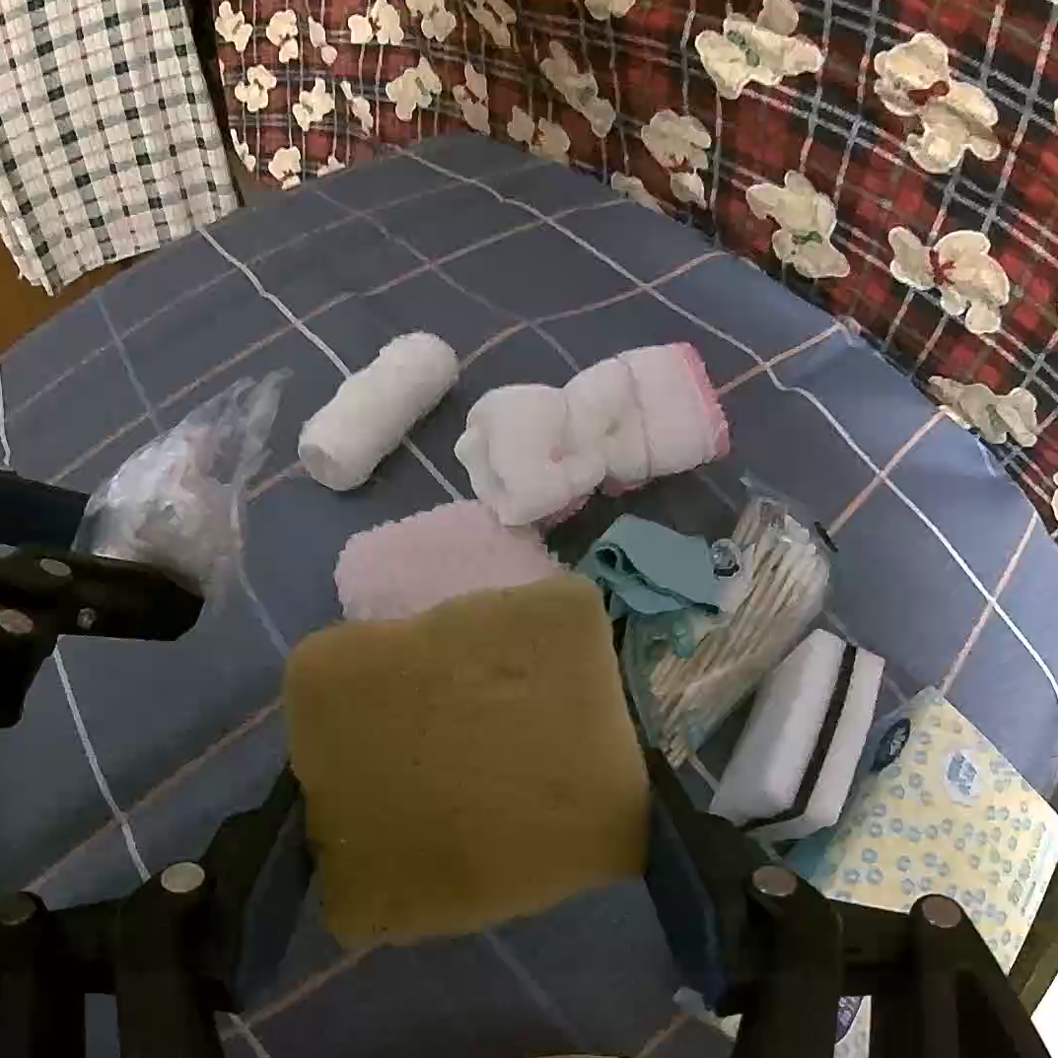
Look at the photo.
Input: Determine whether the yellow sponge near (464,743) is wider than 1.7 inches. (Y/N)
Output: Y
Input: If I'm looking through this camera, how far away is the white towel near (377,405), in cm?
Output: about 24.2 centimeters
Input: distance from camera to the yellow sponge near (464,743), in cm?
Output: about 10.2 centimeters
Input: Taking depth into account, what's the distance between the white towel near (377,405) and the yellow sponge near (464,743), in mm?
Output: about 181 millimeters
